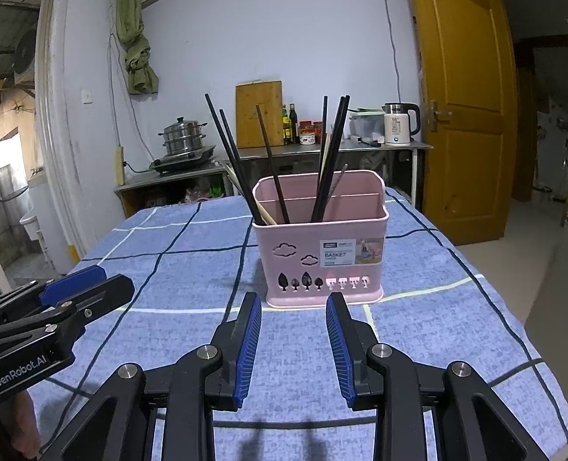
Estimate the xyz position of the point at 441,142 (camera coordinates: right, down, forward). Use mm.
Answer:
(939, -536, 1343)

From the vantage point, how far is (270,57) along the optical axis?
1514 mm

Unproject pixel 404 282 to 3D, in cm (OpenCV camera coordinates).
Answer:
(15.9, 6.9, 32.5)

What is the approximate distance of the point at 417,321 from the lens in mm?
261

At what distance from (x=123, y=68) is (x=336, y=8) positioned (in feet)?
4.945

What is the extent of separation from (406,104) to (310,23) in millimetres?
888

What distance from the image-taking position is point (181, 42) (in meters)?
1.441

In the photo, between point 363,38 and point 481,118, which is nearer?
point 481,118

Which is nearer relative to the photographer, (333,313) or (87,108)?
(333,313)

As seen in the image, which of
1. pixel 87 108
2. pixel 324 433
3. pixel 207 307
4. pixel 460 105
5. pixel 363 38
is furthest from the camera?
pixel 363 38

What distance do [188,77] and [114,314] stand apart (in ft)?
5.792

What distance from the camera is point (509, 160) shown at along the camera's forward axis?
1363 mm

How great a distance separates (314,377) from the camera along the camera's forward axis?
22.1cm

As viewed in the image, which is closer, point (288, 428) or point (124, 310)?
point (288, 428)

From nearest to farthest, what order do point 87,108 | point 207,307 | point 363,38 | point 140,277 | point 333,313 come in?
point 333,313, point 207,307, point 140,277, point 87,108, point 363,38

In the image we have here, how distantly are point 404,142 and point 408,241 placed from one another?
42.81 inches

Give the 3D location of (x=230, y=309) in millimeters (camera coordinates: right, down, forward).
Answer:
(-68, 100, 326)

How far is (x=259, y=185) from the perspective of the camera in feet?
1.097

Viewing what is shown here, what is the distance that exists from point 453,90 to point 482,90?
249 millimetres

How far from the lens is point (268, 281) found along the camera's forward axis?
12.44 inches

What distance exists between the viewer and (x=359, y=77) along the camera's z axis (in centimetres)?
154.0

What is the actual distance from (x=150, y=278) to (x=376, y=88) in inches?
70.06

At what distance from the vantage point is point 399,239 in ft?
1.408
